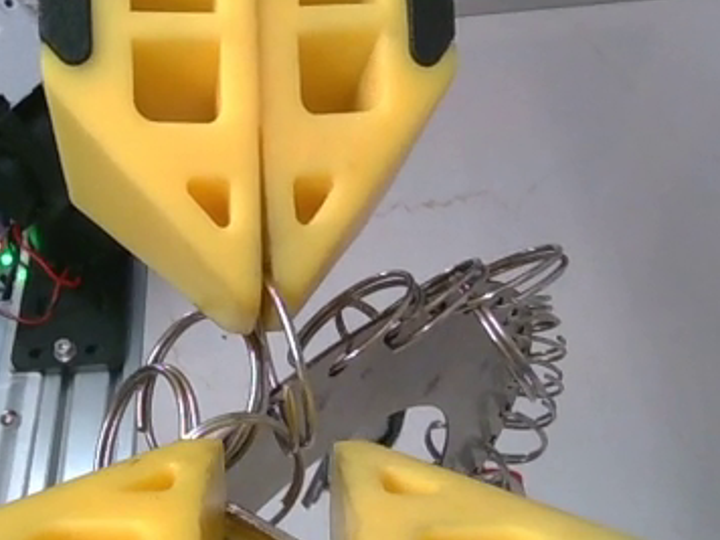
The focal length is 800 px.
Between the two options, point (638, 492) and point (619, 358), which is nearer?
point (638, 492)

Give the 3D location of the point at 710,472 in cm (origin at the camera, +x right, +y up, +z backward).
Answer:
(18.2, -10.4, -45.1)

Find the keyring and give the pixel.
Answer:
(423, 365)

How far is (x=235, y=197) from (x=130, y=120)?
0.049 feet

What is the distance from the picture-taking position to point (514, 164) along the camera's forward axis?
57.3 cm

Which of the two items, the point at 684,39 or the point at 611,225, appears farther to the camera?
the point at 684,39

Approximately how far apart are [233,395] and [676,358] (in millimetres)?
257

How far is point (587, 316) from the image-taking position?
0.503 metres

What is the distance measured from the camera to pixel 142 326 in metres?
0.494

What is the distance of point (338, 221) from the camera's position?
0.096 meters

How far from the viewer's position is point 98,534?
0.072 m

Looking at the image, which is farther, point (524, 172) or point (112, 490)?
point (524, 172)

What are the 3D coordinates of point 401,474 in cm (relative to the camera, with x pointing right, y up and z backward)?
(0.4, -2.1, -8.5)

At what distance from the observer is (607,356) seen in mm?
488

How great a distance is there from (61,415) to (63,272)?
8.9 cm

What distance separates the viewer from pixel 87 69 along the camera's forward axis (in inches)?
3.39

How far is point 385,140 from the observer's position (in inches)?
3.82

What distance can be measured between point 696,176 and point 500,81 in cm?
15.6
